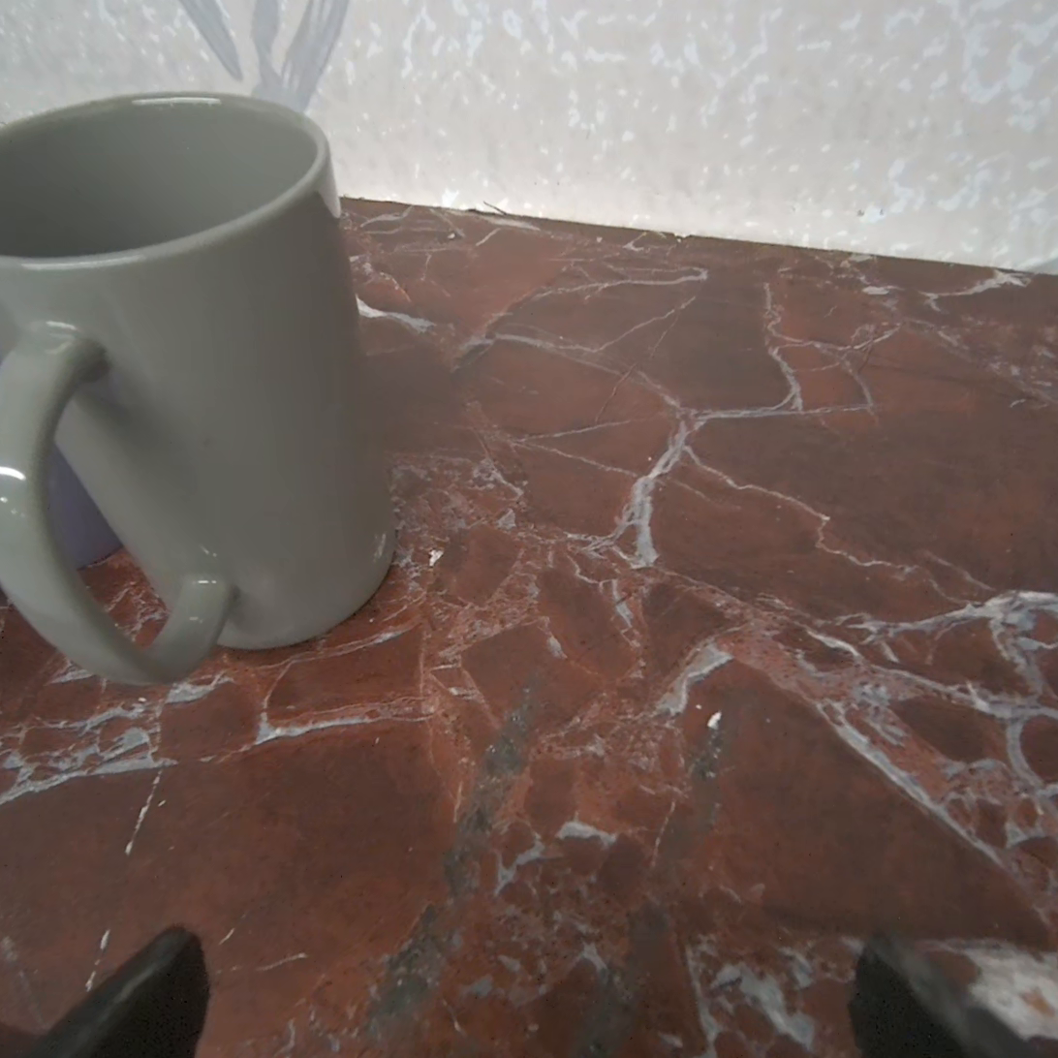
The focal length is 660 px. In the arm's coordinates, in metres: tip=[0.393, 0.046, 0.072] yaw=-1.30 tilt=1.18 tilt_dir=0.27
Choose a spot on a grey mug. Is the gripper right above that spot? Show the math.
Grey mug: pixel (176, 383)
Spot straight below the gripper: (513, 1037)
Error right in the image ≈ -0.065 m
Error up in the image ≈ 0.091 m
Image right, in the arm's axes = (cos(yaw), sin(yaw)) = (cos(-1.30), sin(-1.30)) = (0.267, -0.964)
Image up, in the arm's axes = (-sin(yaw), cos(yaw)) = (0.964, 0.267)
Move = error right × image right + error up × image up = -0.065 × (0.267, -0.964) + 0.091 × (0.964, 0.267) = (0.070, 0.087) m
Target = tip + move = (0.393, 0.046) + (0.070, 0.087) = (0.463, 0.133) m
Length of the move = √(0.070² + 0.087²) = 0.112 m
Lined up (within 0.02 m)? 0.112 ≥ 0.02, so no
